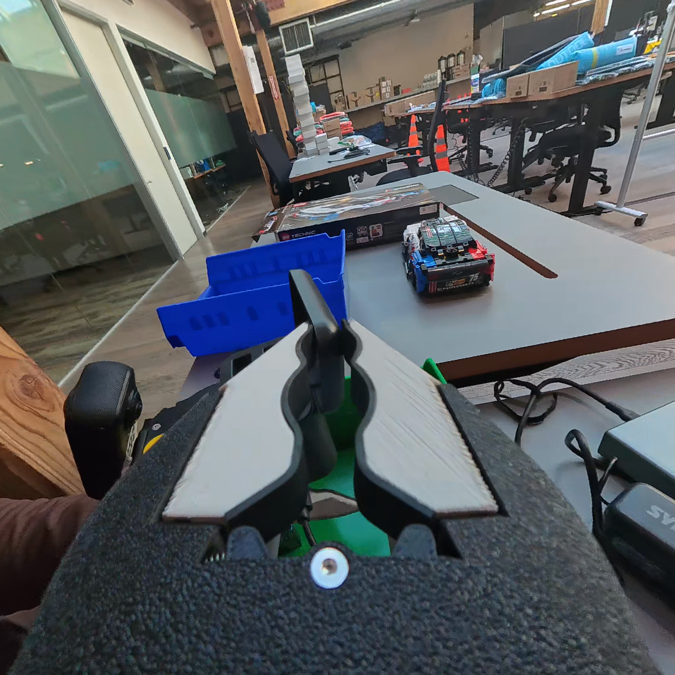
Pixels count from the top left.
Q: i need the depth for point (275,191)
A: I'd say 424.3 cm.
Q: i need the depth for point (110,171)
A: I'd say 332.3 cm.
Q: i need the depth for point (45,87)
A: I'd say 278.4 cm.
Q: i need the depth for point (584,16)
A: I'd say 528.8 cm.
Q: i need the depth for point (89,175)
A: I'd say 305.2 cm.
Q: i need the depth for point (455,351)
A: I'd say 43.1 cm.
